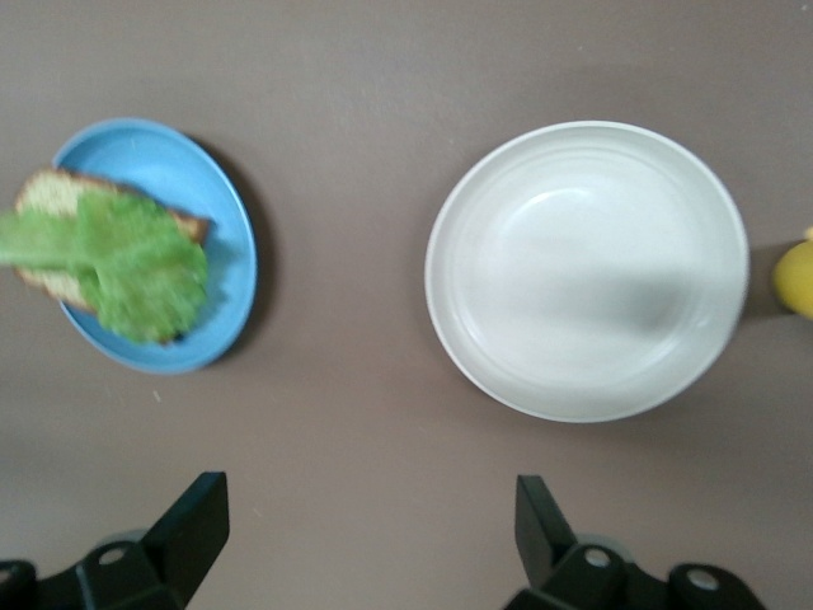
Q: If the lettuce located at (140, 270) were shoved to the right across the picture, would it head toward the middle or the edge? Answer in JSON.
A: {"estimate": "the middle"}
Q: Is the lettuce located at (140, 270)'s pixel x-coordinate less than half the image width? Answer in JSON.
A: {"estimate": "yes"}
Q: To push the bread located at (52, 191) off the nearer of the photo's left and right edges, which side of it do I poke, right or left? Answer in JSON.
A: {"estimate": "right"}
